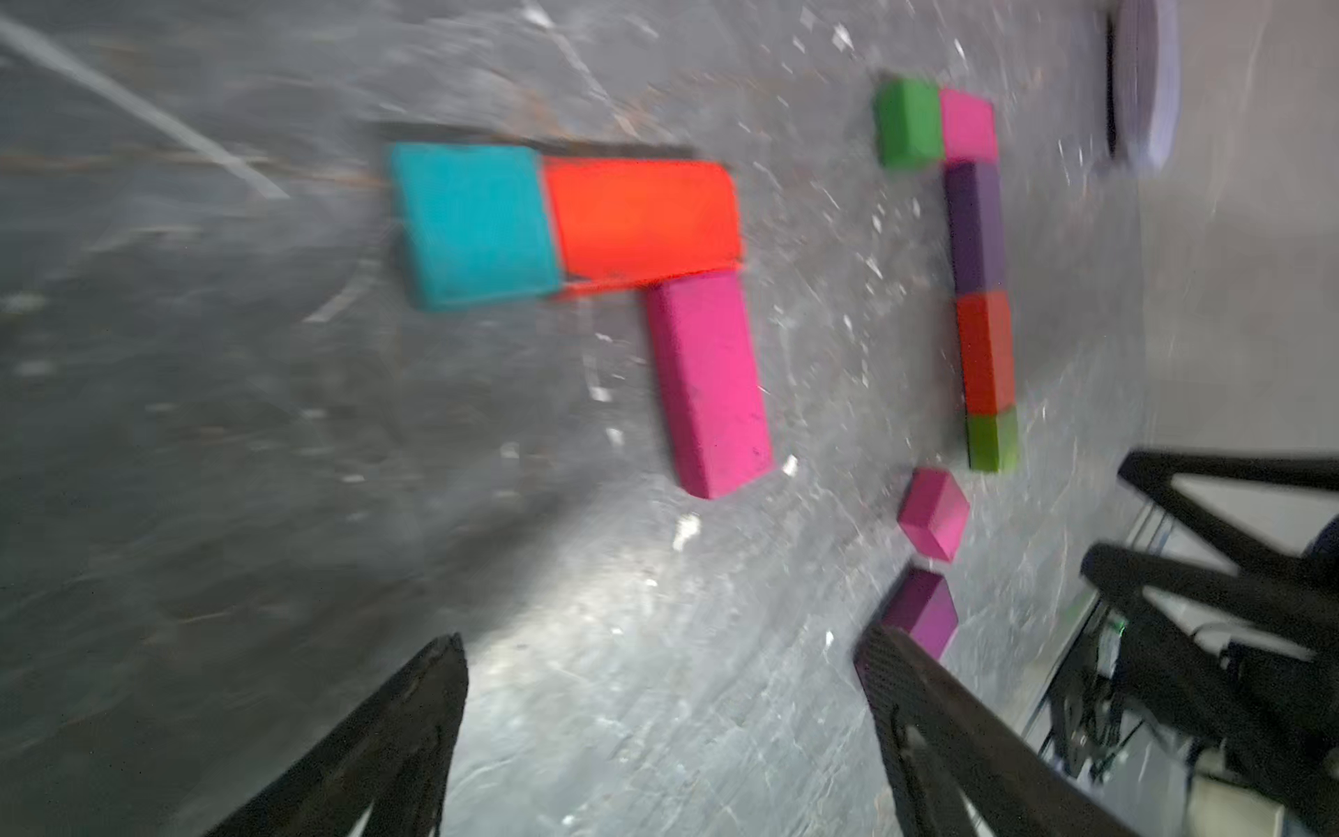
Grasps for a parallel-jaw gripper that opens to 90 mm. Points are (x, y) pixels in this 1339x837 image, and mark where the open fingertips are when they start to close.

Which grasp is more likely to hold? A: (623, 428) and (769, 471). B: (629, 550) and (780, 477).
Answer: A

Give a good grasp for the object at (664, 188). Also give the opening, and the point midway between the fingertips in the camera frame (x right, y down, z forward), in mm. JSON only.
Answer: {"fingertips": [[574, 130], [607, 338]], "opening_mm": 52, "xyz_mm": [-21, -42, 127]}

